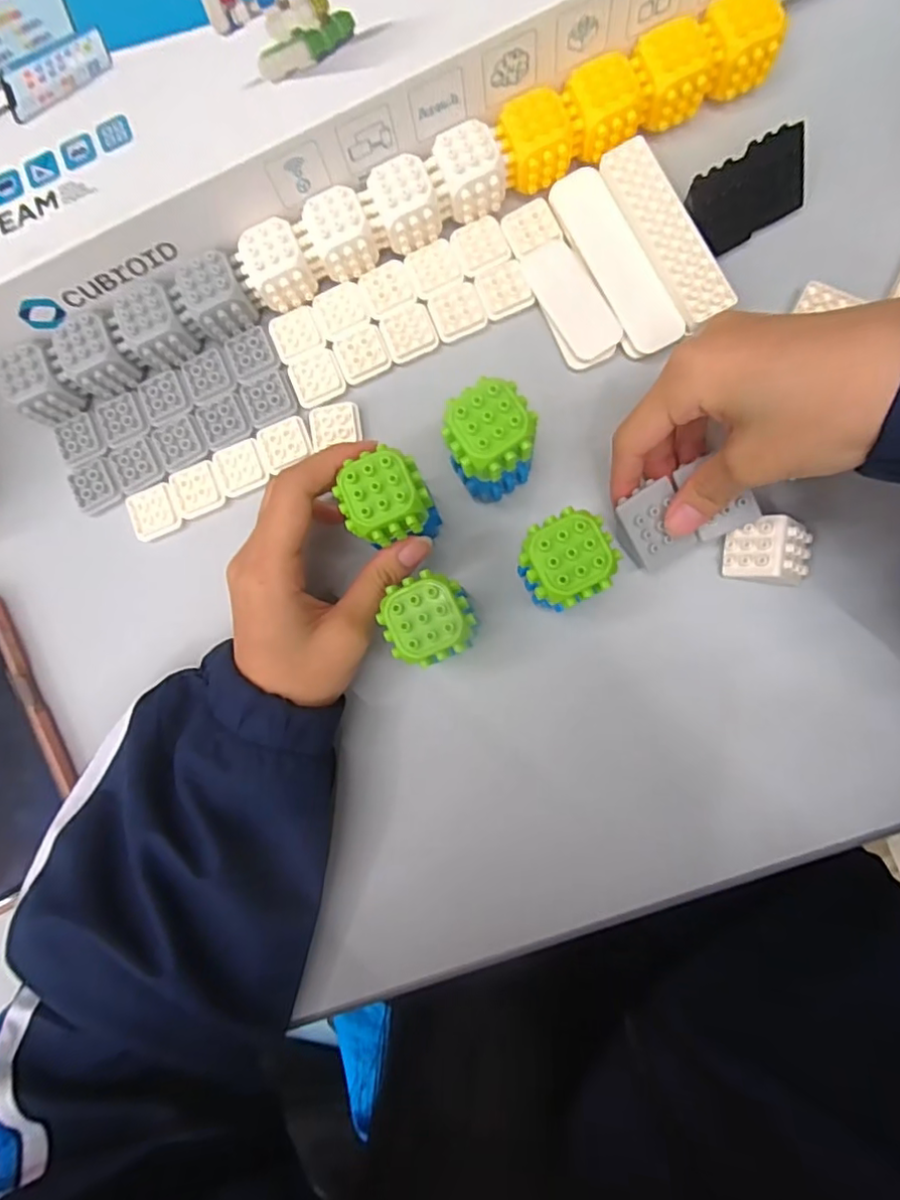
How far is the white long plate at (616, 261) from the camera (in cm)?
30.1
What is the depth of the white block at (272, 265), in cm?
30.9
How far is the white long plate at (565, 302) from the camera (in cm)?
30.6
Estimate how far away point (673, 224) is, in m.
0.292
